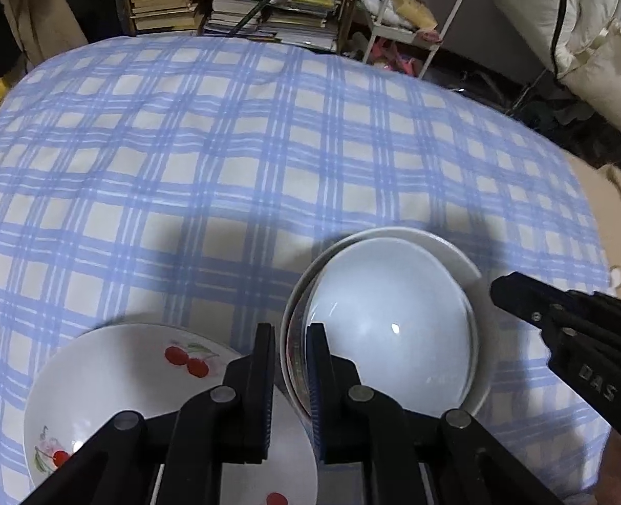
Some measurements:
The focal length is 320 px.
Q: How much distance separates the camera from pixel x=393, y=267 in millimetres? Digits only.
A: 166
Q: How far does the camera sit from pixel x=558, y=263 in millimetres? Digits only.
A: 282
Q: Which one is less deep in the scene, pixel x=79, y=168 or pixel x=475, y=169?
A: pixel x=79, y=168
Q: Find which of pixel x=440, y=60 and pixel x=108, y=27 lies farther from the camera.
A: pixel x=440, y=60
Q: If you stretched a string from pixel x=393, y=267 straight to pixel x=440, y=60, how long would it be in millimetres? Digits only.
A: 1362
